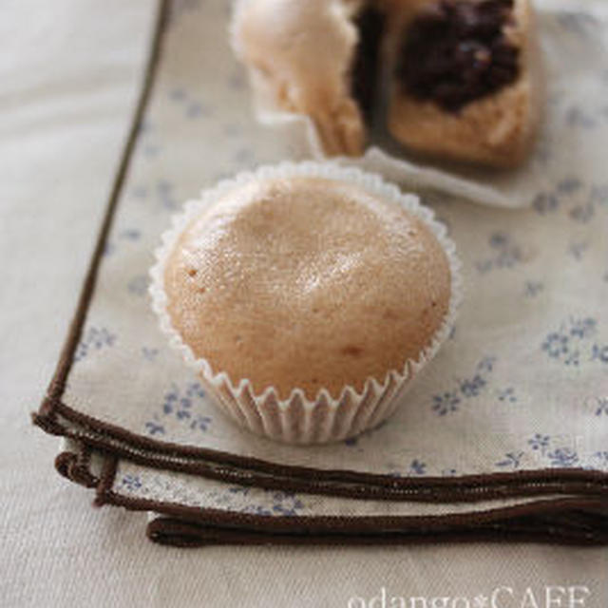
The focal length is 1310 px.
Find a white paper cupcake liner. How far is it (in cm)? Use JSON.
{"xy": [297, 407], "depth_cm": 27.6}
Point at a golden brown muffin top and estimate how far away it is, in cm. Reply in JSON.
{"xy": [307, 286], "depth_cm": 28.2}
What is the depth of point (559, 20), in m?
0.382
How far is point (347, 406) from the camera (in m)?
0.278
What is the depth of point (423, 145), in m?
0.351
